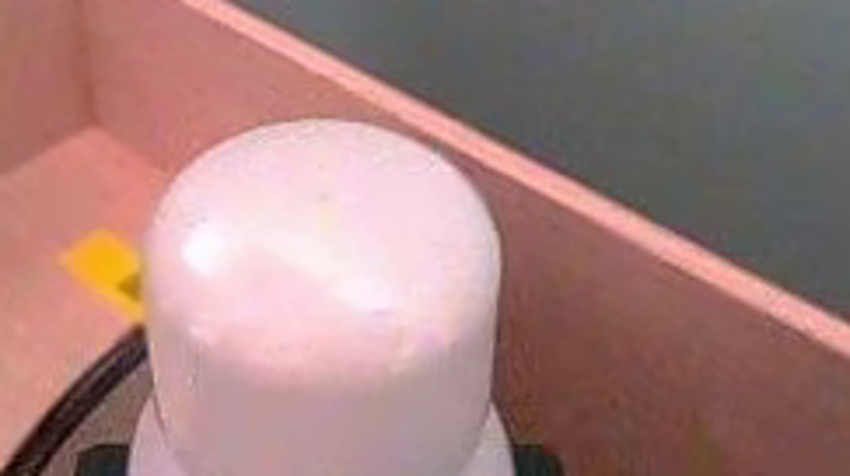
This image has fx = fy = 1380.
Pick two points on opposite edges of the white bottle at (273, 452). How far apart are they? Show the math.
Actual size ≈ 3.8 cm
Endpoints: (131, 459), (505, 443)
Apparent size = √((505 - 131)² + (459 - 443)²) = 374 px
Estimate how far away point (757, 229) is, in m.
0.330
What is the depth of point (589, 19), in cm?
34.2
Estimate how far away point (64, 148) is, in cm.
33.9
